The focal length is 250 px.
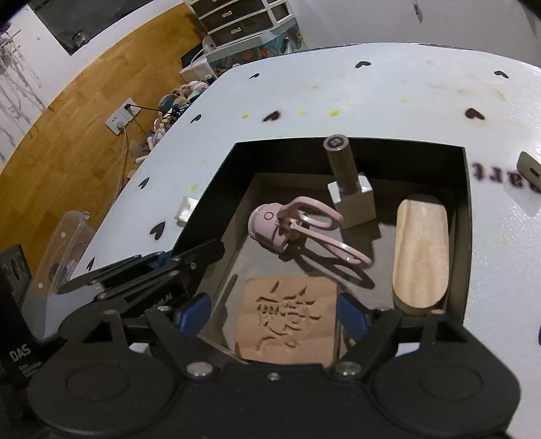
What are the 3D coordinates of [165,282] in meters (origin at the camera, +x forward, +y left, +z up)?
(0.140, 0.067, -0.029)

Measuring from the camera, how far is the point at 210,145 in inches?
15.33

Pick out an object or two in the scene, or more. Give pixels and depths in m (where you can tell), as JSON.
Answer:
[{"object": "oblong wooden block", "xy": [421, 253], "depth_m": 0.150}, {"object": "grey adapter", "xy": [531, 169]}, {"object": "carved wooden tile", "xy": [287, 317], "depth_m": 0.165}, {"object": "black box", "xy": [467, 203], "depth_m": 0.111}]

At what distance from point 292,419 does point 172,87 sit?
53.88 inches

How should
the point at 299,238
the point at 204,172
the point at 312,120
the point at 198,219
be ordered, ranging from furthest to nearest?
the point at 204,172 → the point at 312,120 → the point at 299,238 → the point at 198,219

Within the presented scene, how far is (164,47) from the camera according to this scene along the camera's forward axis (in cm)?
91.1

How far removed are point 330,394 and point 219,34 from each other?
123.8 centimetres

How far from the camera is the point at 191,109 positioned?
1.753 feet

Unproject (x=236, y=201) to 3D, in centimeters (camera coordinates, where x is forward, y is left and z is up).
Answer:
(24.0, 3.8, 3.2)

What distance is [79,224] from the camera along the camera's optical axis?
21.48 inches

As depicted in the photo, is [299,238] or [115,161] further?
[115,161]

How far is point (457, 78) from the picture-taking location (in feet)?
0.820

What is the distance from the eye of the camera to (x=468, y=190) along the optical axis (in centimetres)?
11.2

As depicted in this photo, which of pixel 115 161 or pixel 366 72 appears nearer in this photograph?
pixel 366 72

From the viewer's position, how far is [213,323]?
21.7 centimetres

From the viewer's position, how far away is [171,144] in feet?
1.540

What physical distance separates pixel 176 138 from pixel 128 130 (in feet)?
2.301

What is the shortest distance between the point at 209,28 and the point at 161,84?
0.364 meters
